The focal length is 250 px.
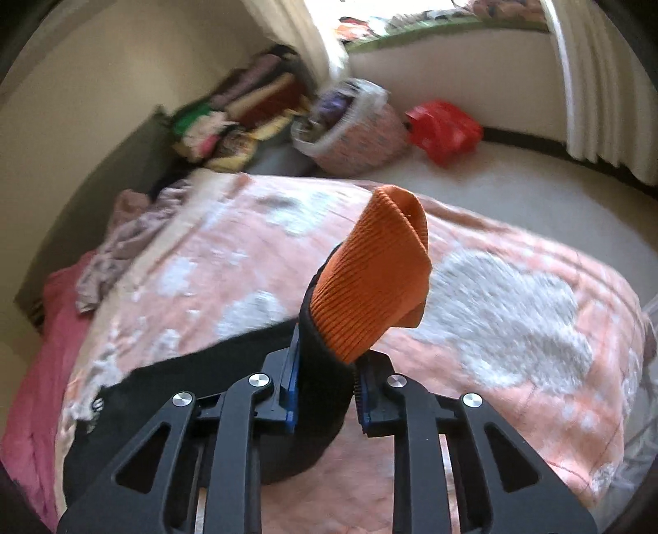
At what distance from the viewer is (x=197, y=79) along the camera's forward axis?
1.527 meters

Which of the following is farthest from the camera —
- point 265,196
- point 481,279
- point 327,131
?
point 327,131

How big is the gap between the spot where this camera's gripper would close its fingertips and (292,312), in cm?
8.0

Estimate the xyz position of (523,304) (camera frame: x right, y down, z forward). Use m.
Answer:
(0.123, 0.022, 0.122)

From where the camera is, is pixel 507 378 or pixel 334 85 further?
pixel 334 85

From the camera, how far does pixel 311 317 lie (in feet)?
0.292

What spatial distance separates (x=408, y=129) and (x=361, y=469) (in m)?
1.499

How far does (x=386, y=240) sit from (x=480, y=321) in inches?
3.98

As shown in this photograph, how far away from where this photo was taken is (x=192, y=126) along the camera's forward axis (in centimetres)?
122.9

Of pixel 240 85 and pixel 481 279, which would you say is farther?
pixel 240 85

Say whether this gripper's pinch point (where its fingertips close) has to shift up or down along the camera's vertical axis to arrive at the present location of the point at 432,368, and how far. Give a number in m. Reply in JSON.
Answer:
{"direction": "down", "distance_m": 0.021}

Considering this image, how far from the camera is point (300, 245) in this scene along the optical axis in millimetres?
263

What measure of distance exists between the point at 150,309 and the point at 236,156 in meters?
1.187

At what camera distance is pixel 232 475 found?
4.0 centimetres

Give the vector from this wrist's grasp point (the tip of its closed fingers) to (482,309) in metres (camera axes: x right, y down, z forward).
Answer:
(0.096, -0.011, 0.006)

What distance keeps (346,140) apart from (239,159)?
0.624 m

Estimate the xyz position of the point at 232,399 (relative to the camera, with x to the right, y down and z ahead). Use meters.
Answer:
(-0.029, 0.039, 0.066)

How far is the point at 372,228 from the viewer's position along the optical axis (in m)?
0.079

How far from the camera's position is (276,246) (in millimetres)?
288

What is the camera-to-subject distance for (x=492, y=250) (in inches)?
6.16

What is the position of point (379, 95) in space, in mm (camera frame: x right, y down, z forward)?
(262, -868, 1020)

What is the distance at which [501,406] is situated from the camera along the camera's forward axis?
9.5cm

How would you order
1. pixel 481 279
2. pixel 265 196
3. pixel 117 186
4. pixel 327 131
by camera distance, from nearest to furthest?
pixel 481 279
pixel 265 196
pixel 327 131
pixel 117 186

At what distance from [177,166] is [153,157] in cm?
24.7

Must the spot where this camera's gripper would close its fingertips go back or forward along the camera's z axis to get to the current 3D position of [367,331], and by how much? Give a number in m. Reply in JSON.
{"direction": "back", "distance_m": 0.045}

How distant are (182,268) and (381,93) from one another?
1.199 m

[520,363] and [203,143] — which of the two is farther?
[203,143]
